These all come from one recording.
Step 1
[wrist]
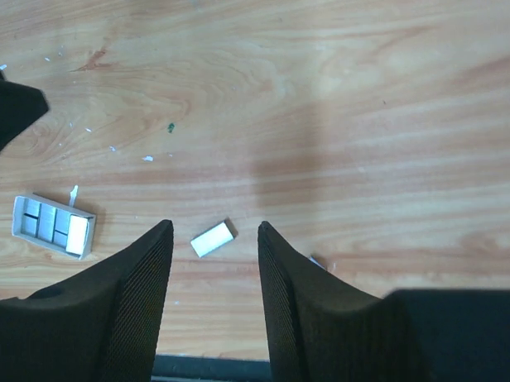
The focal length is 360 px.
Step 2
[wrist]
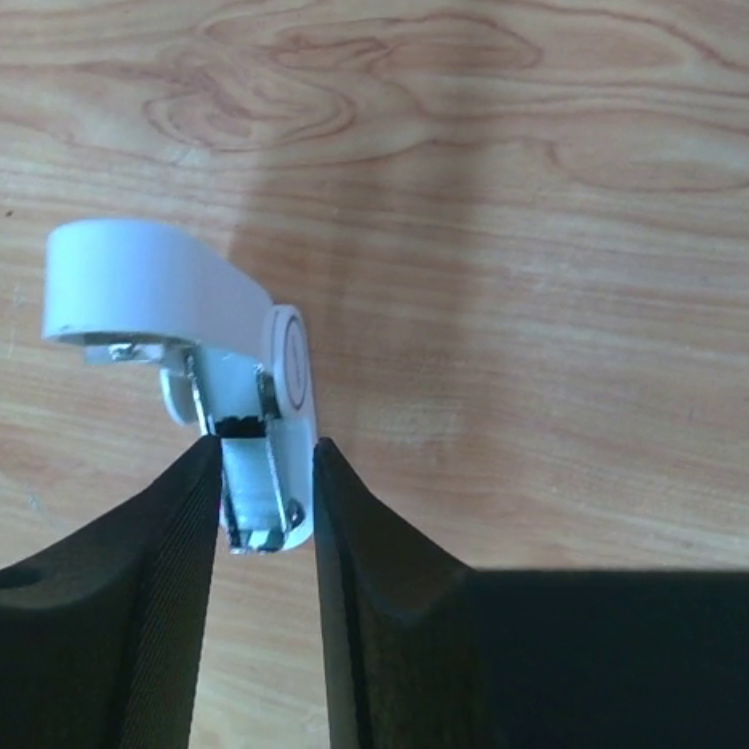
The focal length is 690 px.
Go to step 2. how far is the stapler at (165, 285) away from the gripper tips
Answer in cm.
6.3

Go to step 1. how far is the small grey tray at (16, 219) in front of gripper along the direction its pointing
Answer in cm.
5.7

